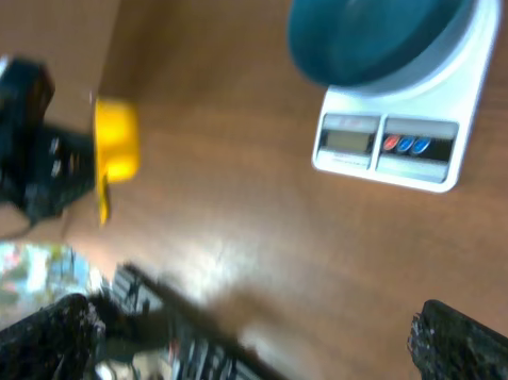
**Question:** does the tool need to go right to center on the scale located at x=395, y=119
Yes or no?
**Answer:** yes

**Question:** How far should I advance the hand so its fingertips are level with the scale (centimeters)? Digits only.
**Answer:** 26.6

